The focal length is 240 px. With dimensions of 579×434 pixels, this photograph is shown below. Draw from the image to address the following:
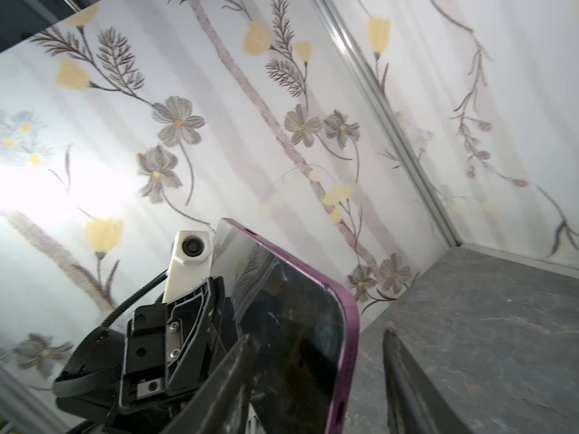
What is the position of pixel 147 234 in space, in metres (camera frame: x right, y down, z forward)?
(-0.324, 0.037, 0.611)

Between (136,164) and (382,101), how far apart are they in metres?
0.623

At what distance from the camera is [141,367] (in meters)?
0.211

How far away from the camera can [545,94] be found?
32.4 cm

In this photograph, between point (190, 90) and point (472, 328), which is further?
point (190, 90)

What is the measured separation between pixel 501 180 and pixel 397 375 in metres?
0.586

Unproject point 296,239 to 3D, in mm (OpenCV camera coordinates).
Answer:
(24, 56, 661)

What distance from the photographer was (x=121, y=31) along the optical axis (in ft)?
1.855

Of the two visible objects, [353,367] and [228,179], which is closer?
[353,367]

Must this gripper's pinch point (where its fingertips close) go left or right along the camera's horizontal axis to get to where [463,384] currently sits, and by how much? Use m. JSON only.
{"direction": "right", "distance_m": 0.289}

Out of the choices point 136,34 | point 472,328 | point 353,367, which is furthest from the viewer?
point 136,34

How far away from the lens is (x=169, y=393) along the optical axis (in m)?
0.195

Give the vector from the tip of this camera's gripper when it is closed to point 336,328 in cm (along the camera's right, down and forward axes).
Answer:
(0.6, -1.3, -1.6)

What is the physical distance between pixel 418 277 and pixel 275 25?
0.768m

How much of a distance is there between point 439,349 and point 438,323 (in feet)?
0.205

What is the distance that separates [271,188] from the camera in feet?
2.099

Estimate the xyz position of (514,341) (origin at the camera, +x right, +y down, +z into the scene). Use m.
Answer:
(0.391, 0.204, 0.391)

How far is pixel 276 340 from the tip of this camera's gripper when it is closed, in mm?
23

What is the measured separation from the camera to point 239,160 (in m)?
0.623

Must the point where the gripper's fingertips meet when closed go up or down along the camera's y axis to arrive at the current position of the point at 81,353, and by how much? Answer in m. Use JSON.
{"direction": "down", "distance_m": 0.073}

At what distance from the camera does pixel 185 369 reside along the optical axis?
191mm

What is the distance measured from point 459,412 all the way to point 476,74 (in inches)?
21.18

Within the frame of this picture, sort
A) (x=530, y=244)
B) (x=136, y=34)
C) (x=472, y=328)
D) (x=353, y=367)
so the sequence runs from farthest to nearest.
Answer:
1. (x=136, y=34)
2. (x=530, y=244)
3. (x=472, y=328)
4. (x=353, y=367)

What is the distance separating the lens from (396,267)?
710 millimetres

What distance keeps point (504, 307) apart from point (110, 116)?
0.904m

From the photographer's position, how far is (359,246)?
27.11 inches

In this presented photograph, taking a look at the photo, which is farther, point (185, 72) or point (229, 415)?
point (185, 72)
